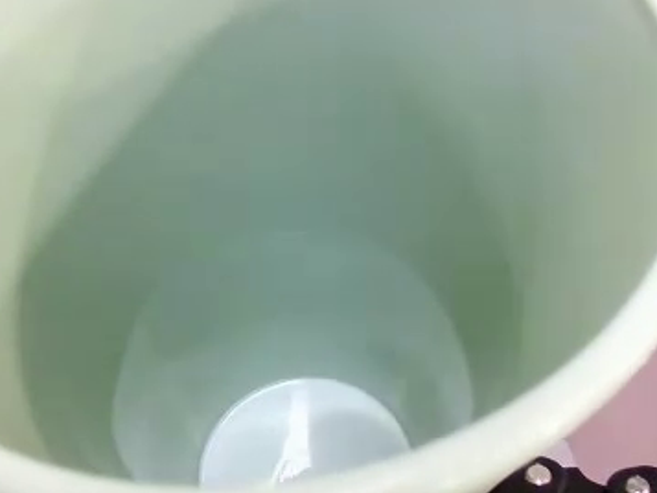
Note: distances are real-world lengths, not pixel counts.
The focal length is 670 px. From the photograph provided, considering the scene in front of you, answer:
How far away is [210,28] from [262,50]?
11 millimetres

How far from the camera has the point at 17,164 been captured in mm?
107

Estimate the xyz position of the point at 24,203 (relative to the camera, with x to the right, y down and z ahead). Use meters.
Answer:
(-0.054, -0.007, 0.110)

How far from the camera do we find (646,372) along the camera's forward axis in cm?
41.7

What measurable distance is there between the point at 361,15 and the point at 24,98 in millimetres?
62

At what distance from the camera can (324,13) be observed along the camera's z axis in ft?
0.385

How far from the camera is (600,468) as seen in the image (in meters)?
0.381

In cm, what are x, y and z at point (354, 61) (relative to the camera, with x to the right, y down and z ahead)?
(0.5, -3.5, 12.3)

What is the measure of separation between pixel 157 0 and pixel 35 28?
0.023 m

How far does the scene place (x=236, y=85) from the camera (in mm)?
128

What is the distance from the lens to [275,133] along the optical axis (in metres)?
0.137

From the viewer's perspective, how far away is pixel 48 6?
0.331 ft

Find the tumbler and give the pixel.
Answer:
(258, 194)

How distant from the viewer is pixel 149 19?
113 millimetres
